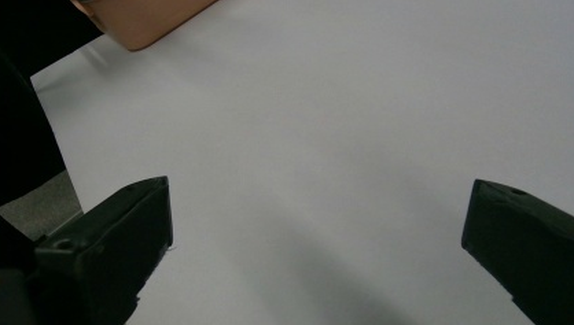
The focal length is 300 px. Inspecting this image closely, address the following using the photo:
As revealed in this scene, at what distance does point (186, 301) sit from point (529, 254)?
0.550 ft

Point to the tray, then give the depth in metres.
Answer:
(150, 19), 0.390 metres

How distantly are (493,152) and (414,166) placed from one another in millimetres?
45

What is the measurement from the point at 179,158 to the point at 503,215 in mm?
231

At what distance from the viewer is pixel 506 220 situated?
0.238 ft

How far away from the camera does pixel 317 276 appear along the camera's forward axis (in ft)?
0.528

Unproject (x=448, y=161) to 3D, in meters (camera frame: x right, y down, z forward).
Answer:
(0.098, -0.001, 0.180)

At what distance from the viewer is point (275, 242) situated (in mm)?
181

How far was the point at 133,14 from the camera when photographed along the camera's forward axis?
1.231 ft

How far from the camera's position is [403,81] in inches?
9.12

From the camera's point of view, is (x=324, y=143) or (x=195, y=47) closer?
(x=324, y=143)

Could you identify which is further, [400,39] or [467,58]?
[400,39]

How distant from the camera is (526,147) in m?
0.171

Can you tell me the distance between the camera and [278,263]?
6.76 inches

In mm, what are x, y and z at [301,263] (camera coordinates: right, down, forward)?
(8, 57, 168)

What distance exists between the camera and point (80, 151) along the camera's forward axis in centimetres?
30.2

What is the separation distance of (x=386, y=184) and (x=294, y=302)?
0.286ft
